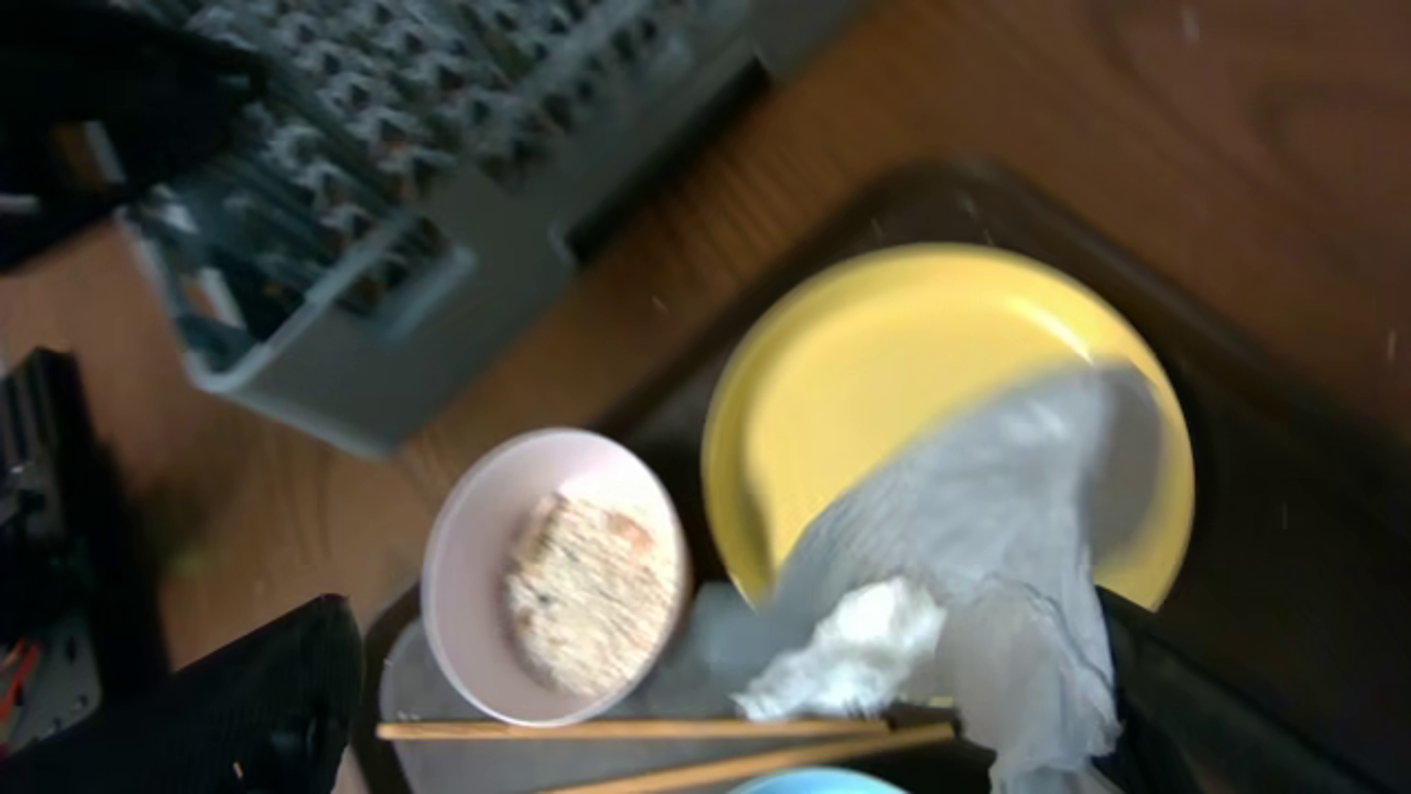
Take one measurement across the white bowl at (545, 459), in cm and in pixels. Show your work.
Real size ~ 12.2 cm
Edges: (471, 700), (634, 456)
Apparent size = sqrt((634 - 471)**2 + (700 - 456)**2) = 293 px
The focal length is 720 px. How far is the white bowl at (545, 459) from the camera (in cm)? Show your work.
Depth = focal length * real size / apparent size = 720 * 12.2 / 293 = 30.0 cm
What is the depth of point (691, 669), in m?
0.310
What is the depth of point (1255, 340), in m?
0.280
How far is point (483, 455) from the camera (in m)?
0.384
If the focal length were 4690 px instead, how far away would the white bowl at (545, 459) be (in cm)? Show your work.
Depth = focal length * real size / apparent size = 4690 * 12.2 / 293 = 195.3 cm
